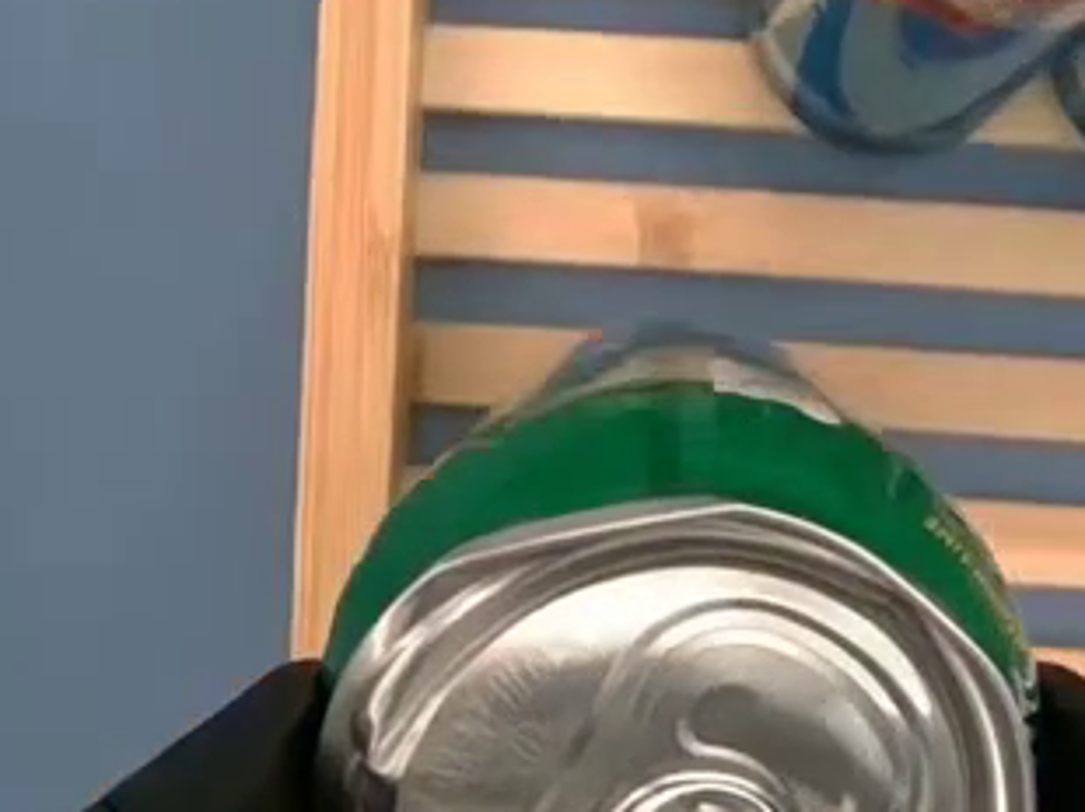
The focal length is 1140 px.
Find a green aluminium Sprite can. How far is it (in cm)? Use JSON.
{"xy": [680, 782], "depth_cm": 8.9}
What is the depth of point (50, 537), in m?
0.218
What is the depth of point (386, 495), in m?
0.199
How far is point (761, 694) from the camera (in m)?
0.087
